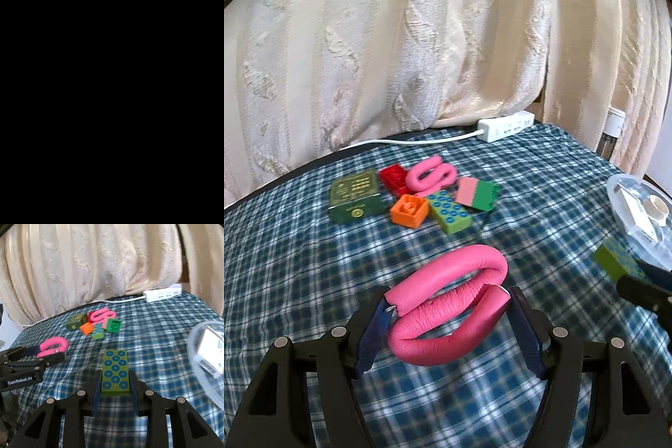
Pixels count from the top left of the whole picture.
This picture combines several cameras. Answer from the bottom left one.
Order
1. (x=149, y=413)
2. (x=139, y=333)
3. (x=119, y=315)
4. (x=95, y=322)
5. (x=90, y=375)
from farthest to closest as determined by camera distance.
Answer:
(x=119, y=315) → (x=95, y=322) → (x=139, y=333) → (x=90, y=375) → (x=149, y=413)

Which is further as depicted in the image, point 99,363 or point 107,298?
point 107,298

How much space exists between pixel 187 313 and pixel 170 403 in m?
0.32

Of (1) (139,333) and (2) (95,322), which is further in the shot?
(2) (95,322)

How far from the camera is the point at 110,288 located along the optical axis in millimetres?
454

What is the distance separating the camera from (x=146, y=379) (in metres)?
0.16

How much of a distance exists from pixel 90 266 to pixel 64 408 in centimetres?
52.5

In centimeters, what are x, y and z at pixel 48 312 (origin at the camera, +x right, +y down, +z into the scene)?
(-41.1, -16.0, 59.0)

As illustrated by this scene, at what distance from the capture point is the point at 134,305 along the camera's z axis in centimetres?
39.7

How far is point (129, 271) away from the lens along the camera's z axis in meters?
0.39

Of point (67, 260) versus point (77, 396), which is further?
point (67, 260)

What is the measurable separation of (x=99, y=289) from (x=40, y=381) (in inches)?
18.27

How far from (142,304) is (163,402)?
0.38m

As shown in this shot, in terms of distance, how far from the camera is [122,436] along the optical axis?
92 millimetres

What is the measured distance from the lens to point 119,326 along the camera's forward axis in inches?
10.83

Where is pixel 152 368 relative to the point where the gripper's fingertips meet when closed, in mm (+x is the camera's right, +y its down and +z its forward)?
(63, 8, 43)

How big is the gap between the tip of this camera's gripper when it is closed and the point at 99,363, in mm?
88

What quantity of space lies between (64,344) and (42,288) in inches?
20.08

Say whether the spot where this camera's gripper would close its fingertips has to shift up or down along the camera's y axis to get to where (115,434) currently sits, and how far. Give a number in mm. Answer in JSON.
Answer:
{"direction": "down", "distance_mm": 83}

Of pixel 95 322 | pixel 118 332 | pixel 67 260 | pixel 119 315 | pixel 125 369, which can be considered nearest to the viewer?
pixel 125 369

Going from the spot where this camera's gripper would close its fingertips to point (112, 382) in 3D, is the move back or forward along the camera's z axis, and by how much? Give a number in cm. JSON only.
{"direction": "back", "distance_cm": 2.1}

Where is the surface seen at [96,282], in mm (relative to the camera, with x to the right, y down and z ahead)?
(-73, -243, 438)

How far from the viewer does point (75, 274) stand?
438 millimetres

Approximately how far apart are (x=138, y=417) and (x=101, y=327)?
231 millimetres

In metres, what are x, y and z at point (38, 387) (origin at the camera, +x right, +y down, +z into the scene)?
(-0.182, 0.119, 0.189)

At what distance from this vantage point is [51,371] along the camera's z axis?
0.23 meters

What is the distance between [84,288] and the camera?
0.48 metres
